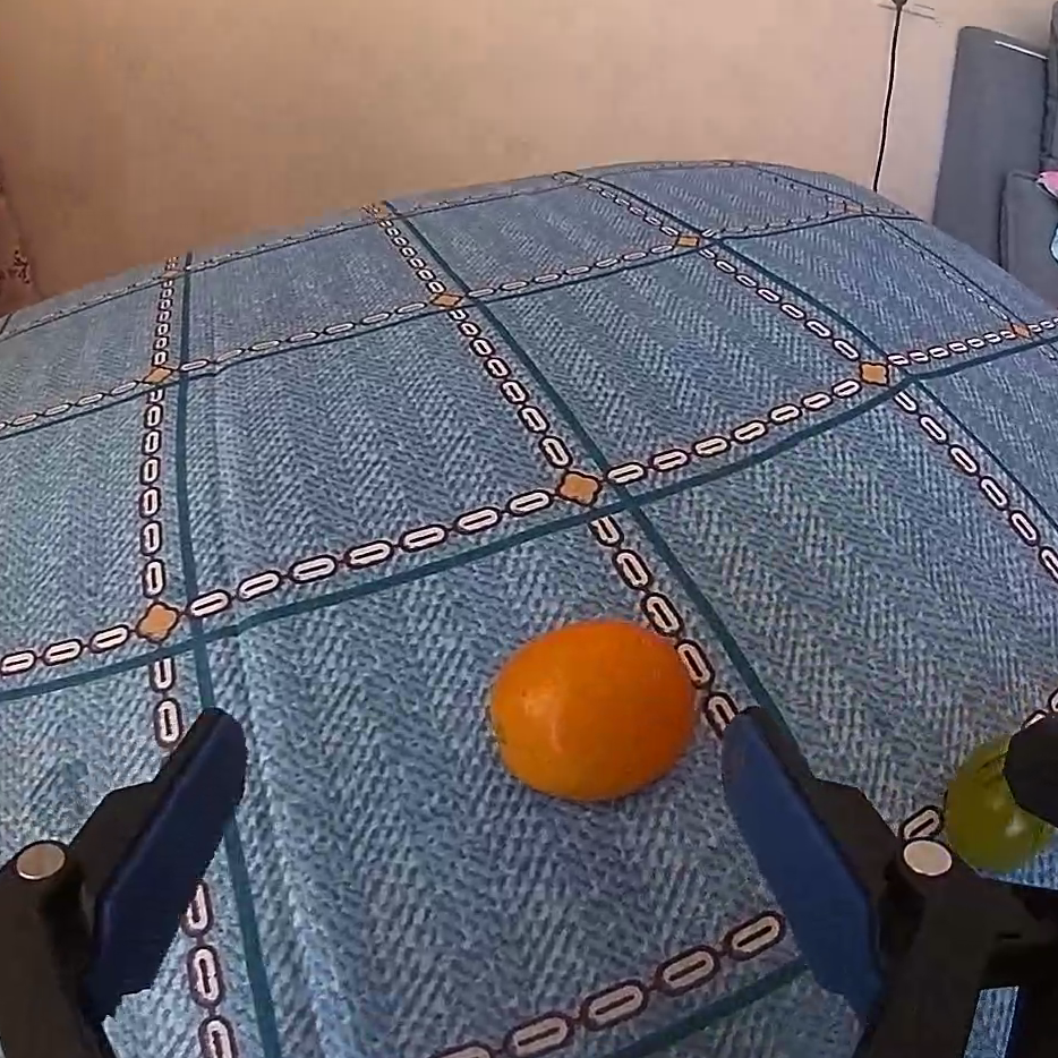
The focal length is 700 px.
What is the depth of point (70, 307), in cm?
33.9
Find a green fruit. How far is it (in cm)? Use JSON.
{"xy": [983, 810], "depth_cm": 10.9}
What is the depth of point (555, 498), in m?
0.202
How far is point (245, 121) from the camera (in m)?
0.807
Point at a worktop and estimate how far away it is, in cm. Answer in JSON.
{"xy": [374, 425], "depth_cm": 23.0}
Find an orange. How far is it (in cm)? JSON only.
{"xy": [591, 709], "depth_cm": 12.8}
